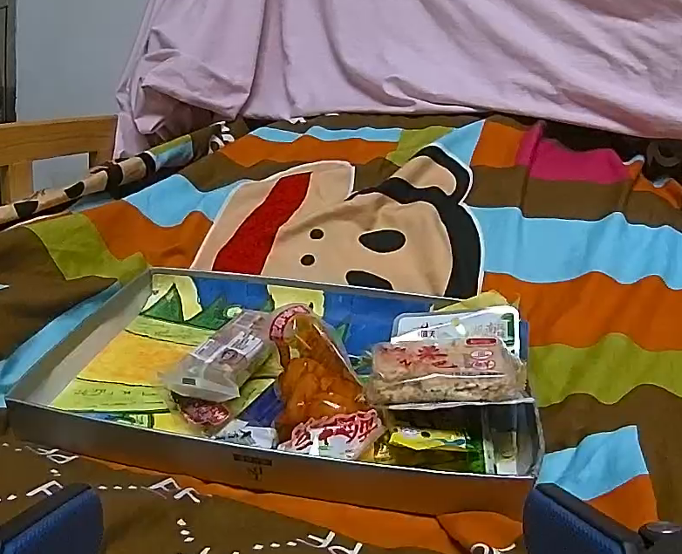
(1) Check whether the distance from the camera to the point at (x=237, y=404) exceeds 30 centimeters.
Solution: yes
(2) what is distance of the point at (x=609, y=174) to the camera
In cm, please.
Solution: 70.2 centimeters
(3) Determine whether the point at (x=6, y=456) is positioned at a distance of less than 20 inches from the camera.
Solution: yes
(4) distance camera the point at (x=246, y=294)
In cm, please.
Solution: 61.3 centimeters
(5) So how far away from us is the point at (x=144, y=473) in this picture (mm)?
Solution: 387 millimeters
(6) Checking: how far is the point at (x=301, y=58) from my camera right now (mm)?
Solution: 1012 millimeters
